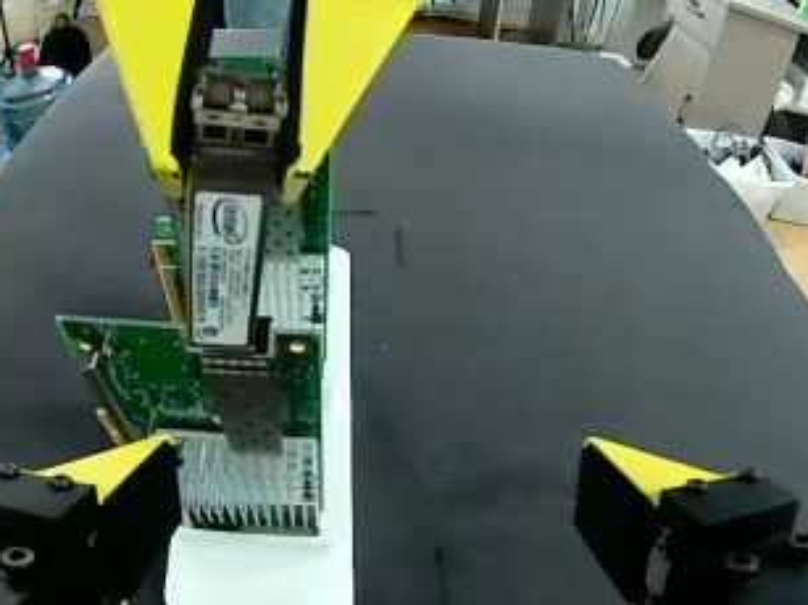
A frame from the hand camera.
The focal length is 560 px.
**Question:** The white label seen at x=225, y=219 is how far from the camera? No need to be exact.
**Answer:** about 10 cm

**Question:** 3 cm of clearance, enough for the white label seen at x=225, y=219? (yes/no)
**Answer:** yes

